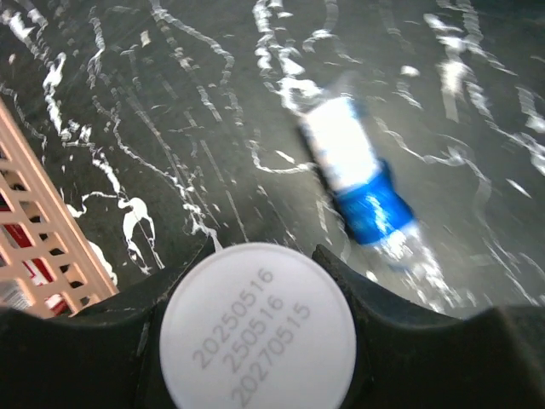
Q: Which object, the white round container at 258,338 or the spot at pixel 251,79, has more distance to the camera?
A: The spot at pixel 251,79
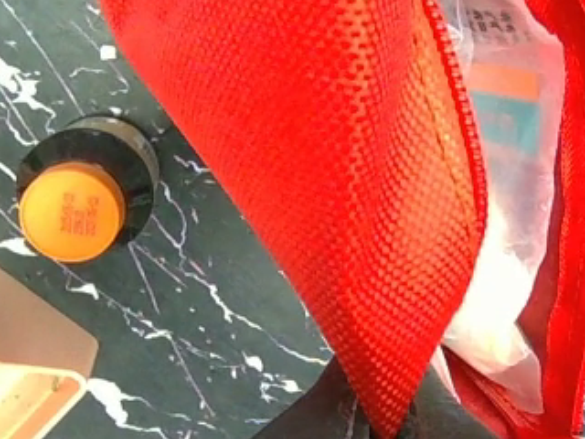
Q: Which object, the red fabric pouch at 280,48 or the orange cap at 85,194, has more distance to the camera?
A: The orange cap
